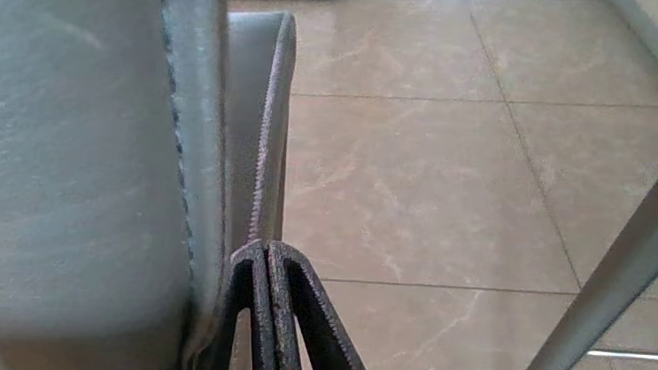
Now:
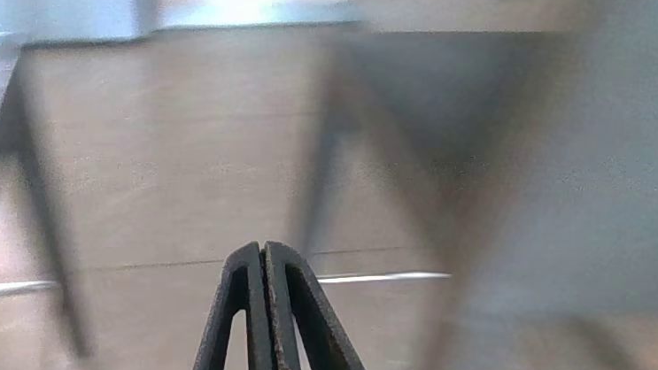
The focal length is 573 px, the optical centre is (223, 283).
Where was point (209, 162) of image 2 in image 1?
[411, 155]
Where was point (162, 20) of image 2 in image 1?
out of view
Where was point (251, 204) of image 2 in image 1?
[461, 216]
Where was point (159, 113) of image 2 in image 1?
[354, 87]
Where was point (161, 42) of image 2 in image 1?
out of view
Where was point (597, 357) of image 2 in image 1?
out of view
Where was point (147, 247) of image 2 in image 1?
[333, 252]
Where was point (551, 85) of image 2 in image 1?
out of view
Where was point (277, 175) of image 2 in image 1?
[494, 182]
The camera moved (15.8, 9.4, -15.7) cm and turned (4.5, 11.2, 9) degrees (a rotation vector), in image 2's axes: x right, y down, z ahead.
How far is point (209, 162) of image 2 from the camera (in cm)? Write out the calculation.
In image 1: (411, 155)
Lens distortion: small
With the camera's turn undone = (411, 155) rotated by (-4.5, -11.2, -9) degrees = (274, 188)
Disparity in x = 274 - 209 = 65 px
Pixels from centre = 274 - 223 = 51 px
Depth = (focal length × move right - pixels from centre × move ahead) / disparity = (573 × 15.8 - 51 × (-15.7)) / 65 = (9053.4 - (-800.7)) / 65 = 9854.1 / 65 = 151.6 cm
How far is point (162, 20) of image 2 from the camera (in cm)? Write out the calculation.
In image 1: out of view, so can't triangulate
Depth ≈ 209.7 cm
